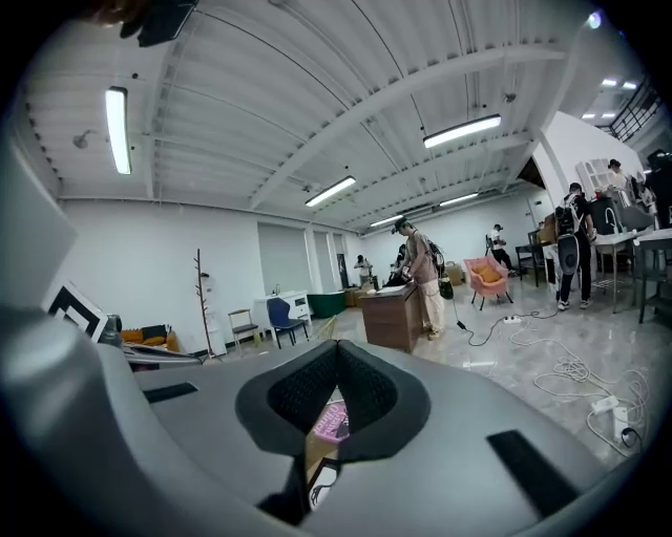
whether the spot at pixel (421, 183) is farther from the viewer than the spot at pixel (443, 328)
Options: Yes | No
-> Yes
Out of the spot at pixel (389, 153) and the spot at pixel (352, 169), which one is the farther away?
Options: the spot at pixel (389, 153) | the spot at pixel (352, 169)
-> the spot at pixel (352, 169)
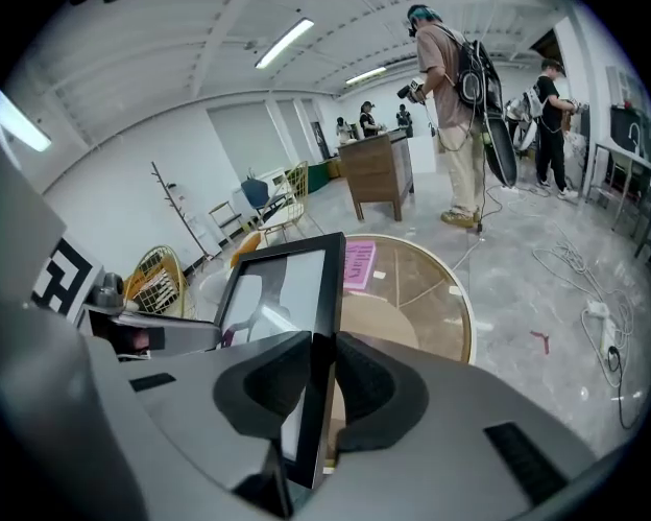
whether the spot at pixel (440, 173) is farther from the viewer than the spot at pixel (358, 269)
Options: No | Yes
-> Yes
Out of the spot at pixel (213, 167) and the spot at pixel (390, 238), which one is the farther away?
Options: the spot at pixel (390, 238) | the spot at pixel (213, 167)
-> the spot at pixel (213, 167)
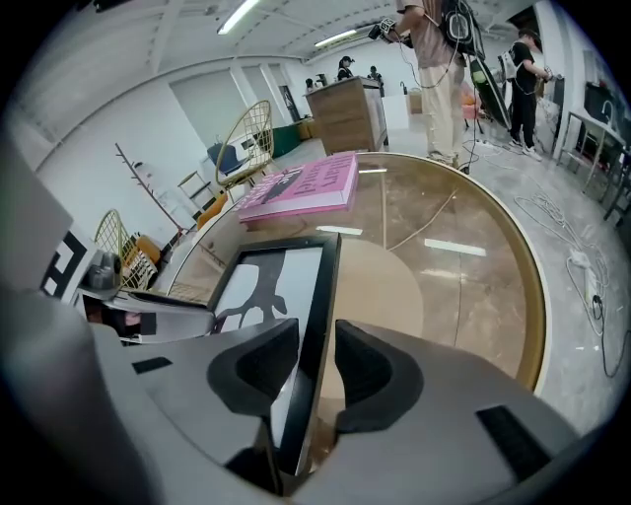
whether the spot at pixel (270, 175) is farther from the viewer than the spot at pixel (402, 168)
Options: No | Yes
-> Yes
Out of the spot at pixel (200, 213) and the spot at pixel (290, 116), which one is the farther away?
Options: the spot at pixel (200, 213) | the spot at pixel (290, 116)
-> the spot at pixel (290, 116)
